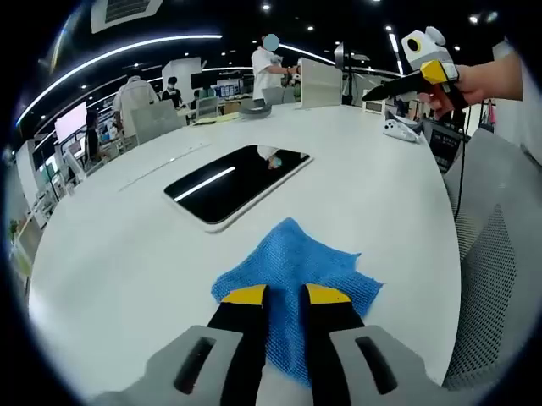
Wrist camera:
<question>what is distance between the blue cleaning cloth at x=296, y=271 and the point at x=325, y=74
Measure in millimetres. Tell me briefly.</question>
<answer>~1457 millimeters</answer>
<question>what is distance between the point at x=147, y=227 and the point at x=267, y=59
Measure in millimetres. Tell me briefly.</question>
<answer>1690 millimeters or so.</answer>
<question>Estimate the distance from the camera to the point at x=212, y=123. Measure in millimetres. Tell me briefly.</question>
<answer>Somewhere near 796 millimeters.</answer>
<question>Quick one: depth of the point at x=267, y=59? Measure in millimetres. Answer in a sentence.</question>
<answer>I'd say 1199 millimeters.</answer>
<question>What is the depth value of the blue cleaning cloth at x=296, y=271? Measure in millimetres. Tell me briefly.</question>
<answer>Somewhere near 126 millimeters.</answer>
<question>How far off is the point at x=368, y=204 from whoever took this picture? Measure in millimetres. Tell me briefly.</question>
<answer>206 millimeters, roughly.</answer>
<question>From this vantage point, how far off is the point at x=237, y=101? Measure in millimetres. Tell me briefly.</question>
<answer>4077 millimeters, roughly.</answer>
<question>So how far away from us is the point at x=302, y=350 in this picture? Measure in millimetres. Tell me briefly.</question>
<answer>Depth: 81 millimeters.</answer>
